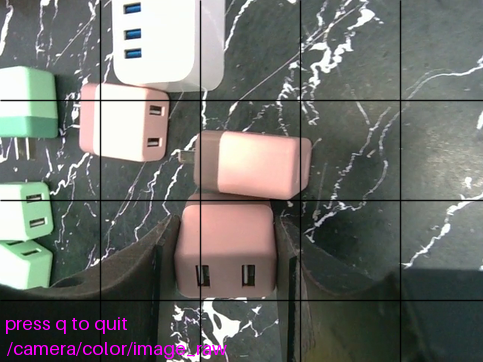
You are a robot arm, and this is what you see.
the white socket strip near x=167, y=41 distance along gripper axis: 70 mm
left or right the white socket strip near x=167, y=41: left
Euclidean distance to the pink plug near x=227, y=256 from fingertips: 29 mm
